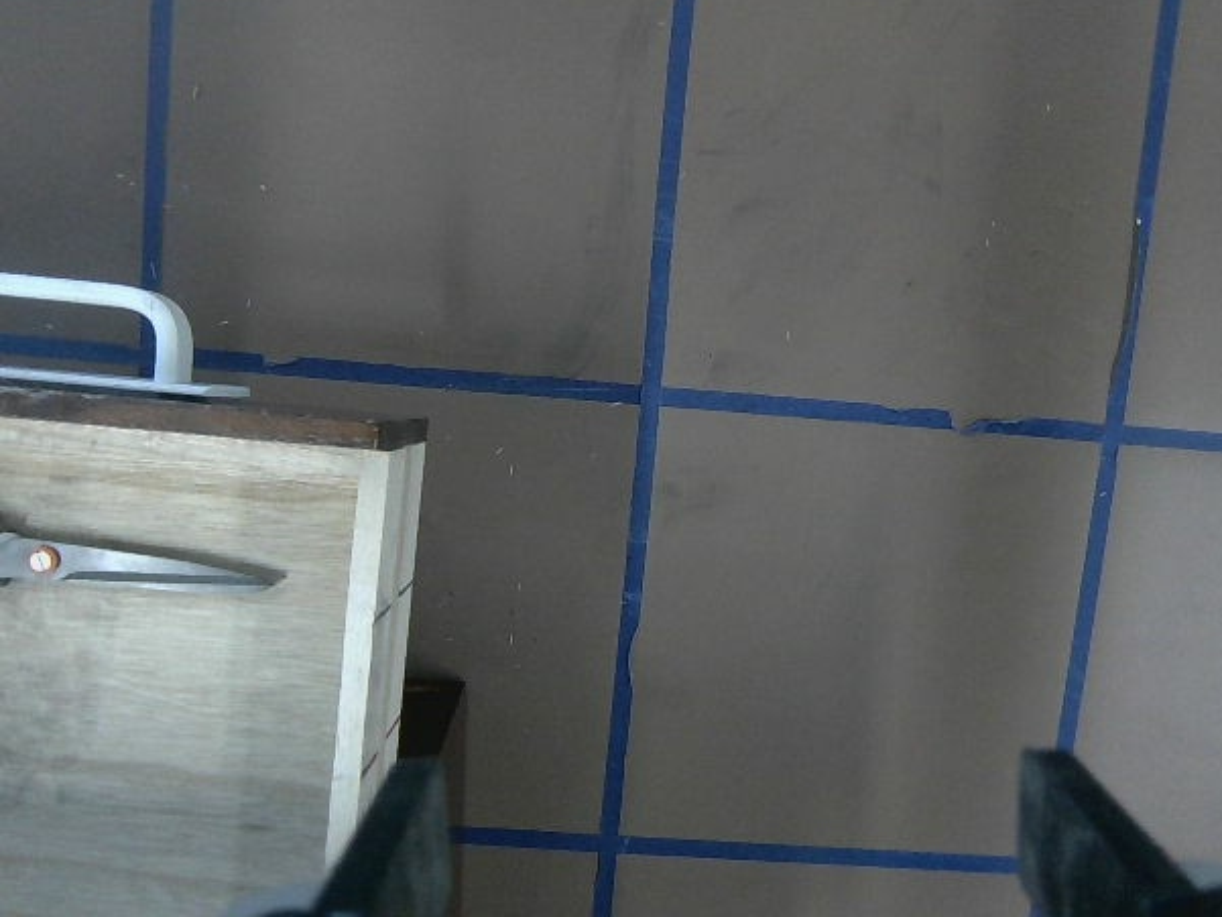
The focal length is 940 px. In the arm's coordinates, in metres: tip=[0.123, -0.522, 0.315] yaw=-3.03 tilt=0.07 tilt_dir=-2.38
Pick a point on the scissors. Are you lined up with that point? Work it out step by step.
Scissors: pixel (29, 560)
Where the gripper would land: (651, 507)
Offset right in the image ≈ -0.232 m
Offset up in the image ≈ 0.005 m, ignoring height (the point only appears below the landing spot because of the viewpoint)
Image right, in the arm's axes = (cos(yaw), sin(yaw)) = (cos(-3.03), sin(-3.03)) = (-0.994, -0.111)
Image up, in the arm's axes = (-sin(yaw), cos(yaw)) = (0.111, -0.994)
Move = offset right × image right + offset up × image up = -0.232 × (-0.994, -0.111) + 0.005 × (0.111, -0.994) = (0.231, 0.021) m
New position = tip + move = (0.123, -0.522) + (0.231, 0.021) = (0.354, -0.501) m
Distance to move = √(0.231² + 0.021²) = 0.232 m
Lined up (within 0.02 m)? 0.232 ≥ 0.02, so no
